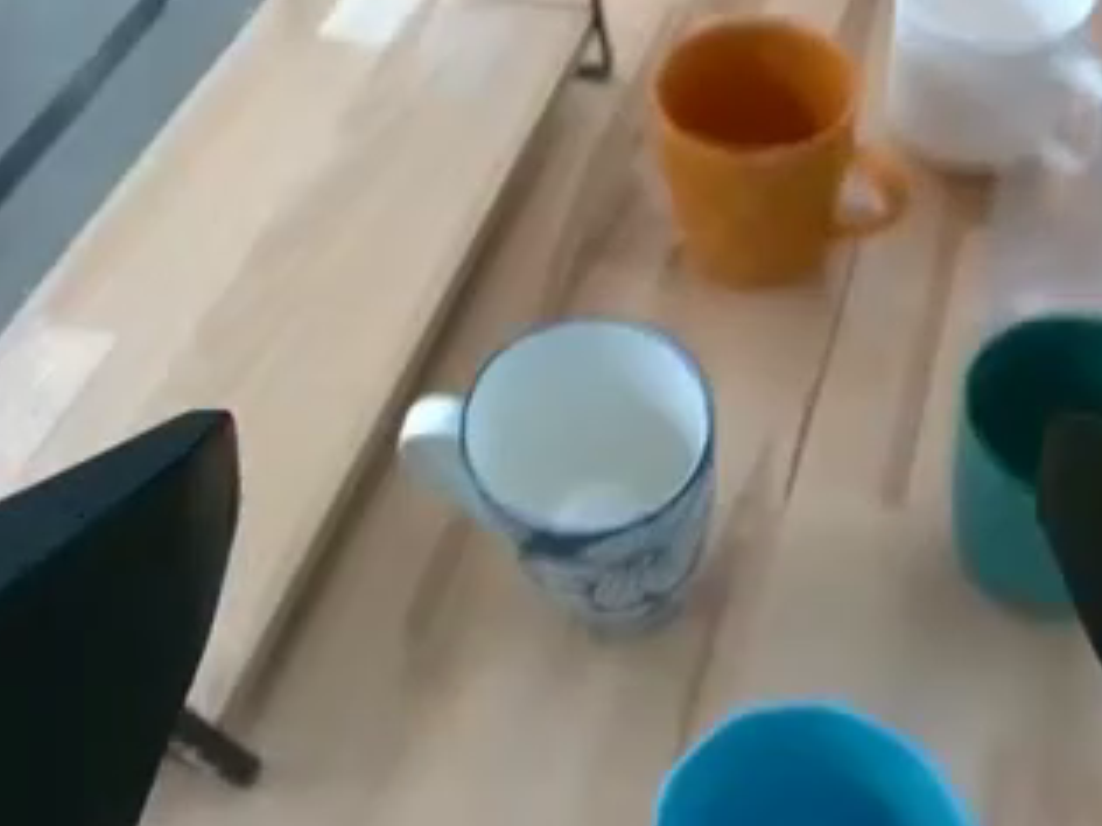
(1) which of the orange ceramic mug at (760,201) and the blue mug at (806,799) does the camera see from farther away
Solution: the orange ceramic mug
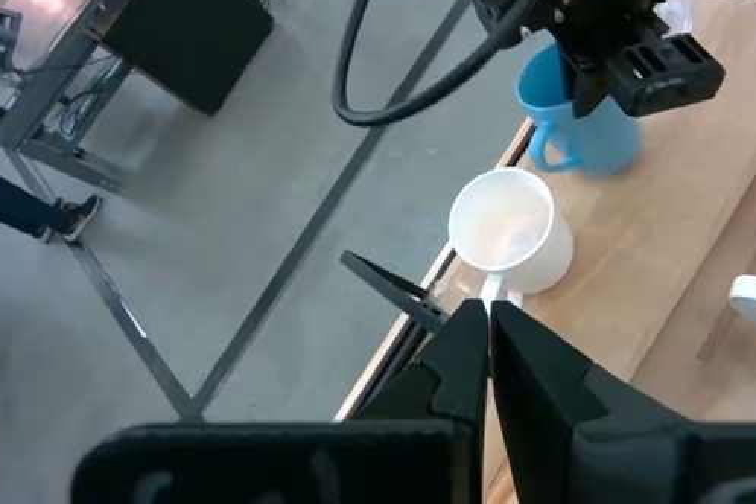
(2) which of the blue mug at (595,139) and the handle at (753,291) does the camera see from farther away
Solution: the blue mug
